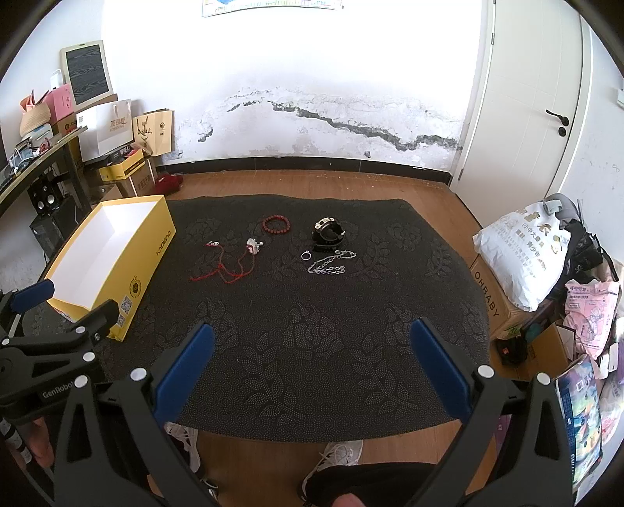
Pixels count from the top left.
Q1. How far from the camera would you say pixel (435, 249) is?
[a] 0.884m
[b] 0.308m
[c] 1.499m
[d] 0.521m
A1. [d] 0.521m

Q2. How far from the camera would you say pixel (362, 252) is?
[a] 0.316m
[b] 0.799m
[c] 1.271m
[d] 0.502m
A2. [d] 0.502m

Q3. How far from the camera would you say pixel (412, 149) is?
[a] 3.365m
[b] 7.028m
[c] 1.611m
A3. [c] 1.611m

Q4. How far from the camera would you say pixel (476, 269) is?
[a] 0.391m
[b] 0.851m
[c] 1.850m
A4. [b] 0.851m

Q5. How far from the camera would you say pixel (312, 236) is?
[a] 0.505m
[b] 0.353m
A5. [a] 0.505m

